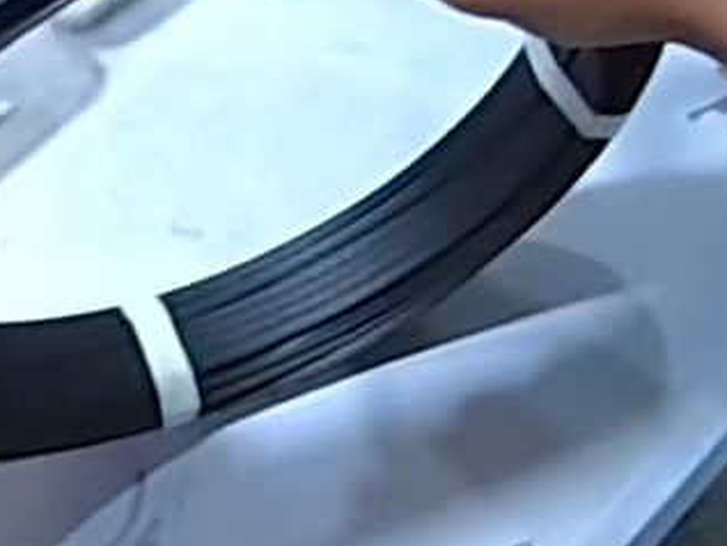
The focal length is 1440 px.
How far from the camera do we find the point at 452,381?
0.565m

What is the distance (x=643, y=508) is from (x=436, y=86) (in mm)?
206

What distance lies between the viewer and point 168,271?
0.606 metres

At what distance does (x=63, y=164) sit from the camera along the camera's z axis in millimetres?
635

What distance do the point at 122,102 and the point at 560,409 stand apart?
245mm

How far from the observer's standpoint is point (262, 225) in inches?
24.19

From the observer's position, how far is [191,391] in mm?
545

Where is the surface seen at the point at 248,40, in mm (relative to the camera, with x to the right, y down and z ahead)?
(-51, -106, 661)

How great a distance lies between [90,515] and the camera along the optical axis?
54.7 cm

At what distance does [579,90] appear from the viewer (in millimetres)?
490

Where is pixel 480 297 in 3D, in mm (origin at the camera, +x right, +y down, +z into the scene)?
(48, 10, 585)

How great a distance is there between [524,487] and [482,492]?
16mm

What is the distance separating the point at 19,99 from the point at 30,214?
0.196 ft

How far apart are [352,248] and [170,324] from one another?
0.073 meters

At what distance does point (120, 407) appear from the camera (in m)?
0.535

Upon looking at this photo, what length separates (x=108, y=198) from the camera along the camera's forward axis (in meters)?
0.627

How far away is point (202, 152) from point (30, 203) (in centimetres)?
7.5

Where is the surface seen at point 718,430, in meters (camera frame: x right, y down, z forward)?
(0.137, 0.060, 0.547)
